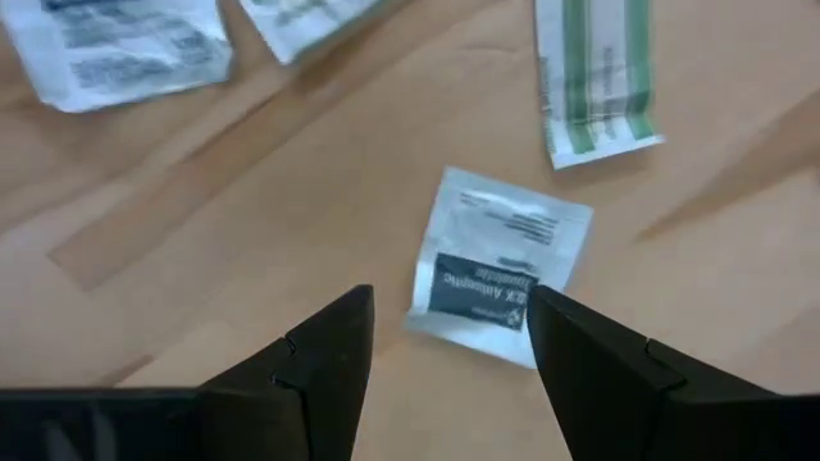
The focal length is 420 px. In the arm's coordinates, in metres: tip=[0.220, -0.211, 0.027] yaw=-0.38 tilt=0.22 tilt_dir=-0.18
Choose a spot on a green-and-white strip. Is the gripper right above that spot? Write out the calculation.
Green-and-white strip: pixel (592, 77)
Where the gripper would land: (426, 267)
Offset right in the picture ≈ 0.049 m
Offset up in the picture ≈ 0.058 m
Picture right, in the arm's axes = (cos(yaw), sin(yaw)) = (cos(-0.38), sin(-0.38)) = (0.929, -0.371)
Picture up, in the arm's axes = (-sin(yaw), cos(yaw)) = (0.371, 0.929)
Move = offset right × picture right + offset up × picture up = 0.049 × (0.929, -0.371) + 0.058 × (0.371, 0.929) = (0.067, 0.036) m
New position = tip + move = (0.220, -0.211) + (0.067, 0.036) = (0.287, -0.175) m
Length of the move = √(0.067² + 0.036²) = 0.076 m
Lined up (within 0.02 m)? 0.076 ≥ 0.02, so no
